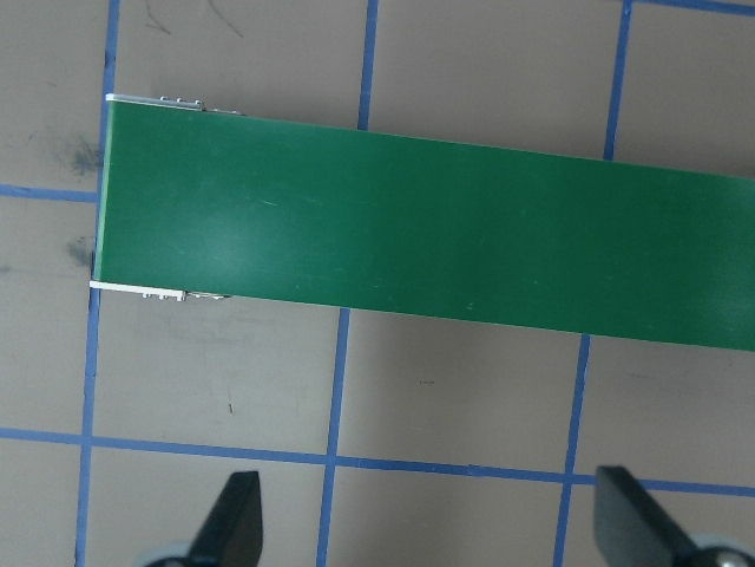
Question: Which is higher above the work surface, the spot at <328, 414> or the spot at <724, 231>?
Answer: spot at <724, 231>

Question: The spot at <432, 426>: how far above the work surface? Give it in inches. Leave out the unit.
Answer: 0.0

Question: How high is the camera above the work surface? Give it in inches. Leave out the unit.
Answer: 20.9

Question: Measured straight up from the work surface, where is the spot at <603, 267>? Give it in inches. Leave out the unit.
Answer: 2.7

